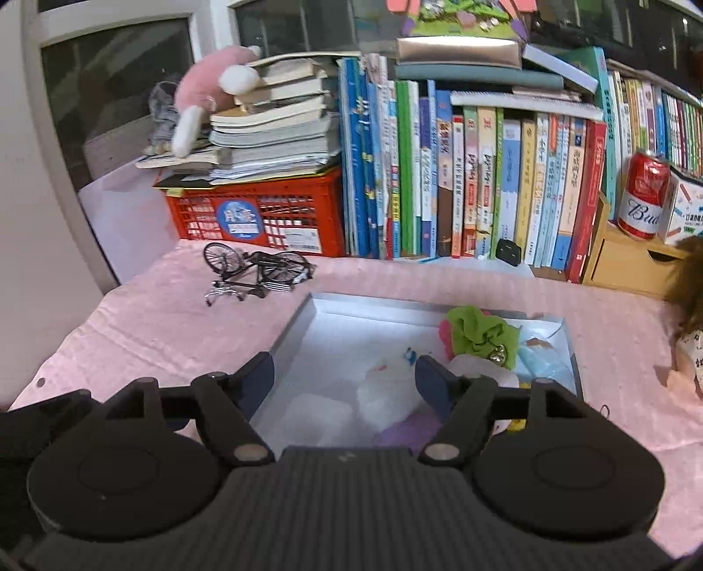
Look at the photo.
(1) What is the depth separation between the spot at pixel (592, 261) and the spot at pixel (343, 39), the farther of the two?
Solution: 8.7 in
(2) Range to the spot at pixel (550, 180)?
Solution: 14.4 in
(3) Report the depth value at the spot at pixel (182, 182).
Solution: 20.3 in
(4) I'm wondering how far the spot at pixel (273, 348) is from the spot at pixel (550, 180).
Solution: 15.9 in
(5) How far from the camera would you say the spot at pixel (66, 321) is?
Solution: 15.9 in
